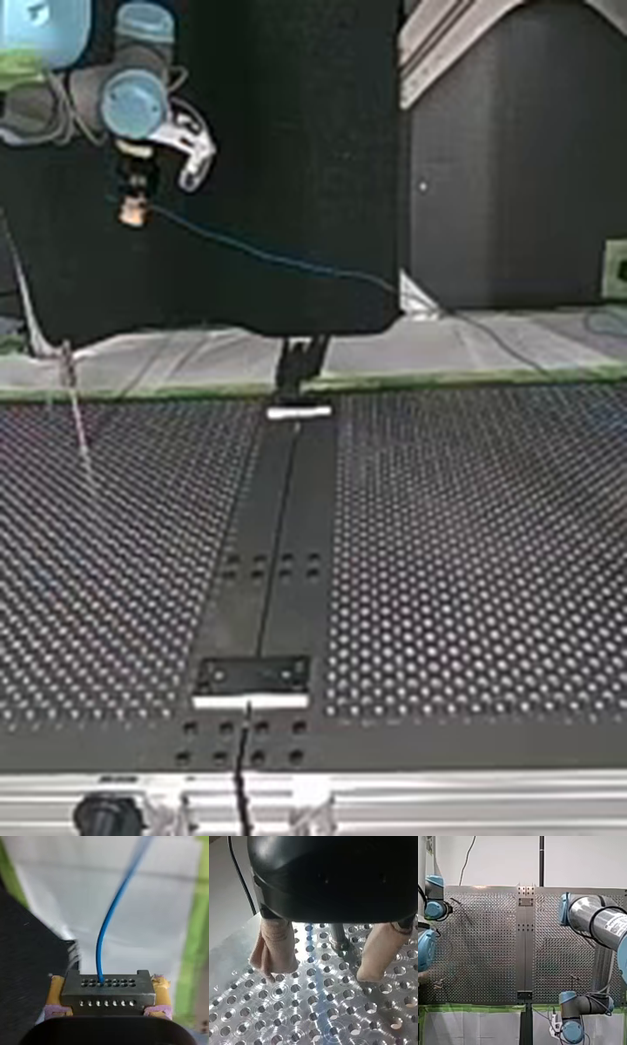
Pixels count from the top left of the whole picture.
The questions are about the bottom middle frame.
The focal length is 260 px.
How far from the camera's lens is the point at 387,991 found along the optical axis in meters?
0.200

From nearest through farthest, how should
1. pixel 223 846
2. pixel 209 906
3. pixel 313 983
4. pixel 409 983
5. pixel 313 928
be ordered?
pixel 409 983
pixel 313 983
pixel 313 928
pixel 209 906
pixel 223 846

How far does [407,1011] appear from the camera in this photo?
0.602 ft

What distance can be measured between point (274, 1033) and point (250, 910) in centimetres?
138.3

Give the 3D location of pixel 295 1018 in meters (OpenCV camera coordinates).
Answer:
(-0.014, 0.059, 0.200)

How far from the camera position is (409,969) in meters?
0.207

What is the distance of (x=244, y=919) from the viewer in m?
1.473

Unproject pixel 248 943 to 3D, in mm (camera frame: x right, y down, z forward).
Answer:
(-66, 3, 271)

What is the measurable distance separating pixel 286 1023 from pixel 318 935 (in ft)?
0.304

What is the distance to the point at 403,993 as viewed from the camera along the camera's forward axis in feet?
0.634

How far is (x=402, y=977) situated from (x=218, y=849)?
2.319 meters

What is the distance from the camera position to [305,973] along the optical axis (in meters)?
0.228

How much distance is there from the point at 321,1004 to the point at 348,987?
0.025 meters

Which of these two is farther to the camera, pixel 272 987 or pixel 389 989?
pixel 272 987

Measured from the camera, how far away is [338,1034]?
0.184m

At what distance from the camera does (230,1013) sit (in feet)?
0.710

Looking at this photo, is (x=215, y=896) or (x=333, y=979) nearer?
(x=333, y=979)
